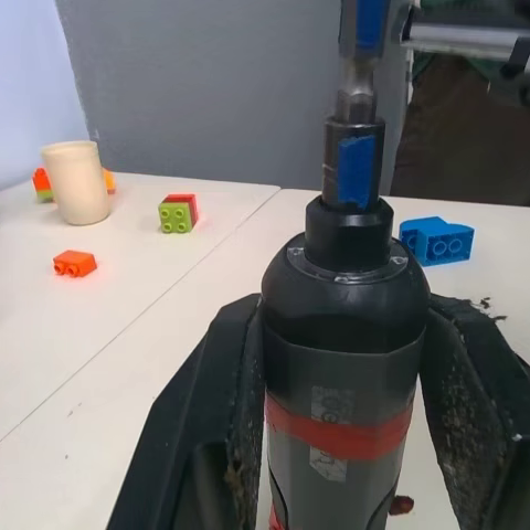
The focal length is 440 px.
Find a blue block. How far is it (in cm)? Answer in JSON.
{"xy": [438, 242], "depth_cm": 38.5}
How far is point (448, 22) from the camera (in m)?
0.113
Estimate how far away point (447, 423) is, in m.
0.076
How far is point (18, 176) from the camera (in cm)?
68.0
